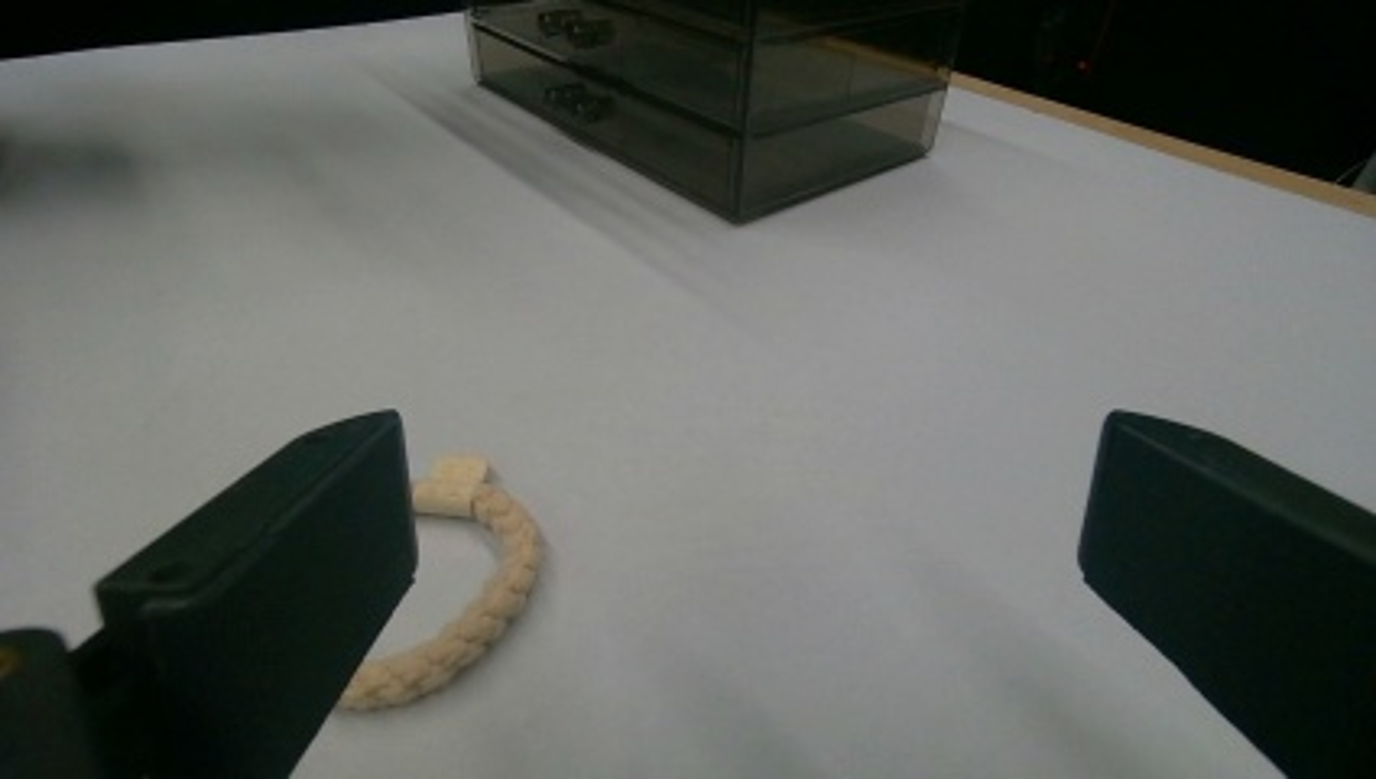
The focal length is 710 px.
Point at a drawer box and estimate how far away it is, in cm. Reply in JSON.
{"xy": [731, 95], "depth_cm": 26.1}
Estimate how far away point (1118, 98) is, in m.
1.727
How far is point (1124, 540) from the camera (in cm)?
8.8
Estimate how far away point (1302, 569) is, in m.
0.067
